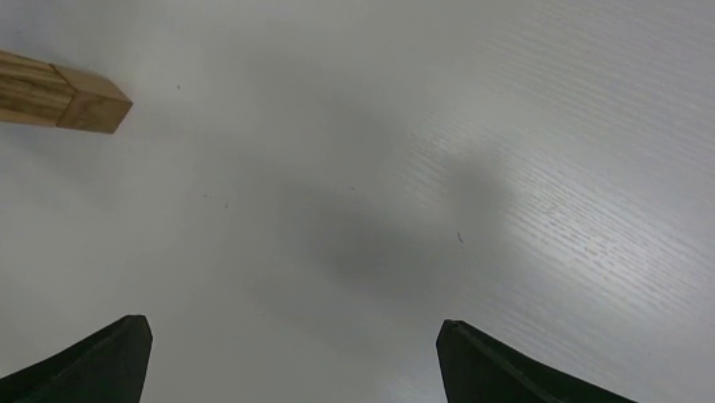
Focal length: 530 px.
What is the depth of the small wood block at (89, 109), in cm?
38.5
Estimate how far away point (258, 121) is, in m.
0.353
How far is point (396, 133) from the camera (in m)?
0.326
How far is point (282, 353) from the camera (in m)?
0.372
